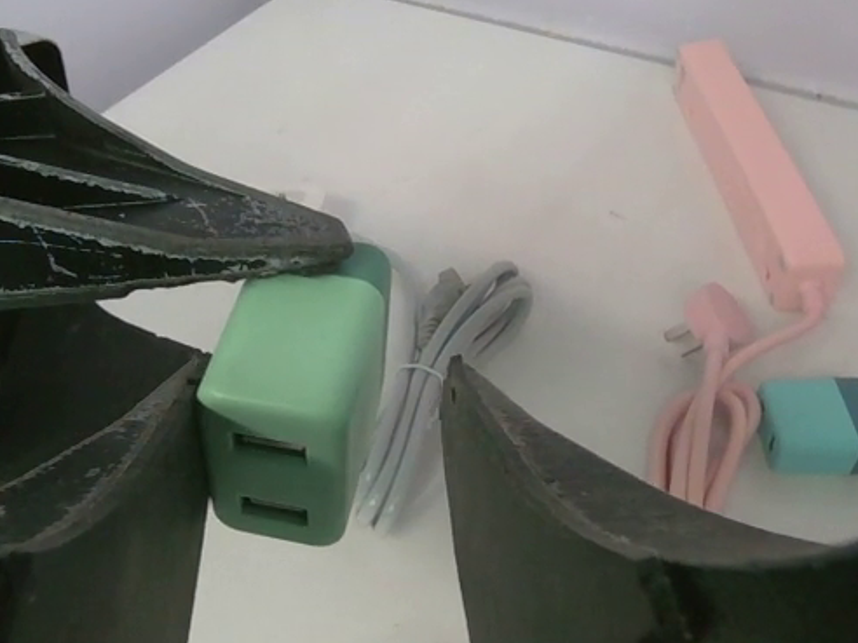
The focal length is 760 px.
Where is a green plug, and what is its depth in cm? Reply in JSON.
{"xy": [292, 380], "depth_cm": 12.0}
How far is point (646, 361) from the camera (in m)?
0.409
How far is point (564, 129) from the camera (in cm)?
55.8
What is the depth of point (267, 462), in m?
0.124
